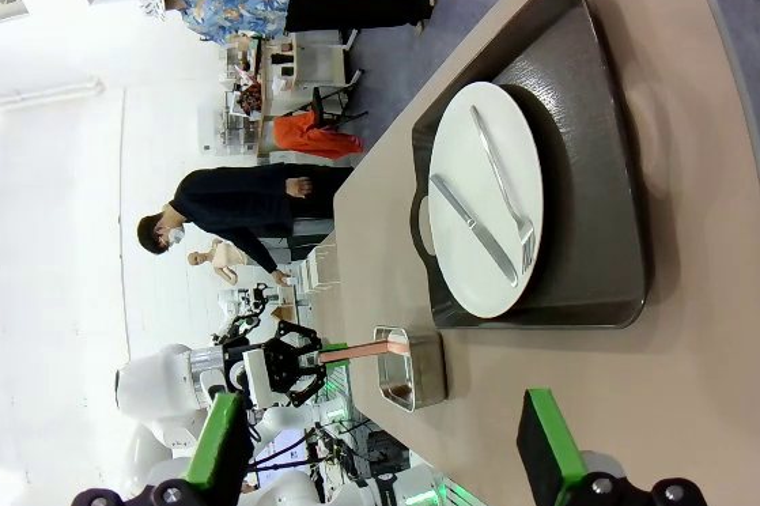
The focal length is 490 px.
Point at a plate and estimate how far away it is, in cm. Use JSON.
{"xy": [475, 278], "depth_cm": 56.4}
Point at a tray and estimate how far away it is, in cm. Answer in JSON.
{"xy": [547, 60], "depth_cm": 41.9}
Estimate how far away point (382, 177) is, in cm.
93.1
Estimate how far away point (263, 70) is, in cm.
371.1
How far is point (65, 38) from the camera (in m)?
3.378
